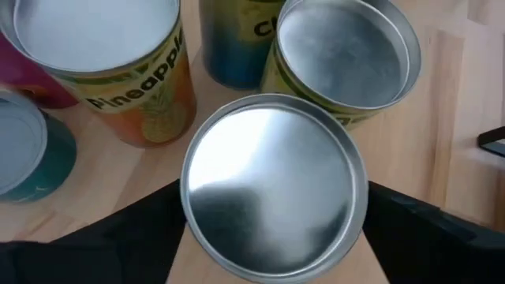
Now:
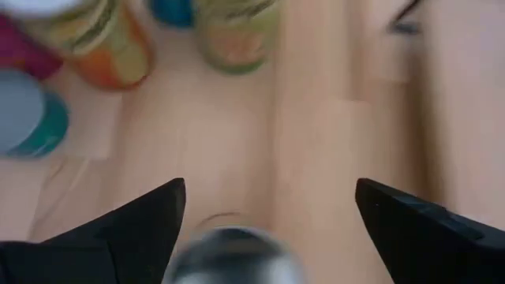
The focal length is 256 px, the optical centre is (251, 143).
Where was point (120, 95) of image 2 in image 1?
[142, 150]
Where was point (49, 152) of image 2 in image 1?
[36, 200]
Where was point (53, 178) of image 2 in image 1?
[27, 236]
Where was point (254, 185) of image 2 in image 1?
out of view
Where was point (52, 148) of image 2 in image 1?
[41, 197]
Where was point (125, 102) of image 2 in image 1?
[145, 160]
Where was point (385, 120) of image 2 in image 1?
hidden
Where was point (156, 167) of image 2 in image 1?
hidden
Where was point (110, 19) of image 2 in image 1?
[159, 83]
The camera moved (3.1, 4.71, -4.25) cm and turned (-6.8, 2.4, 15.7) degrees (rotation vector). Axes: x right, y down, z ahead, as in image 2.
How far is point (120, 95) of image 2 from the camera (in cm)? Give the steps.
Match in image 1: (142, 150)
Lens distortion: small
Corrected for the turn = (142, 150) rotated by (6.8, -2.4, -15.7) degrees = (132, 151)
Disparity in y = 151 - 95 = 56 px
Pixels from centre = 151 - 143 = 8 px
Depth = (focal length * move down - pixels from centre * move ahead) / disparity = (256 * 4.71 - 8 * (-4.25)) / 56 = (1205.76 - (-34)) / 56 = 1239.76 / 56 = 22.1 cm
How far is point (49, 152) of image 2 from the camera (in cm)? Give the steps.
Match in image 1: (36, 200)
Lens distortion: small
Corrected for the turn = (36, 200) rotated by (6.8, -2.4, -15.7) degrees = (44, 228)
Disparity in y = 228 - 152 = 76 px
Pixels from centre = 228 - 143 = 85 px
Depth = (focal length * move down - pixels from centre * move ahead) / disparity = (256 * 4.71 - 85 * (-4.25)) / 76 = (1205.76 - (-361.25)) / 76 = 1567.01 / 76 = 20.6 cm
